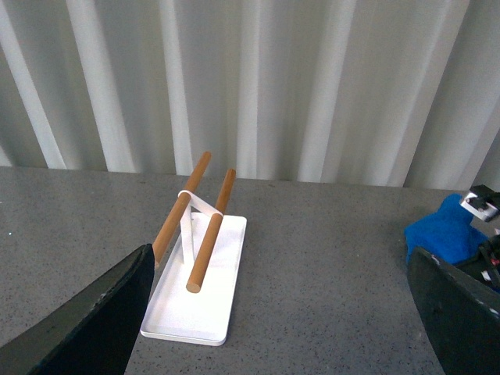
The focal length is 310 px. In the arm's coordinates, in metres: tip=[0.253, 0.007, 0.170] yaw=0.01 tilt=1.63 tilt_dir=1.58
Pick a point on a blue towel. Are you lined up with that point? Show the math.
Blue towel: at (445, 233)
Going straight down, the gripper lands: below the picture
Error right in the picture: about 0.268 m
Error up in the picture: about 0.274 m
Picture right, in the arm's axes = (cos(yaw), sin(yaw)) = (cos(0.01), sin(0.01)) = (1.000, 0.010)
Picture up, in the arm's axes = (-sin(yaw), cos(yaw)) = (-0.010, 1.000)
Move = error right * picture right + error up * picture up = 0.268 * (1.000, 0.010) + 0.274 * (-0.010, 1.000) = (0.265, 0.277) m
New position = tip + move = (0.253, 0.007) + (0.265, 0.277) = (0.518, 0.284) m
Length of the move = sqrt(0.265^2 + 0.277^2) = 0.383 m
Lined up (within 0.02 m)? 0.383 >= 0.02, so no
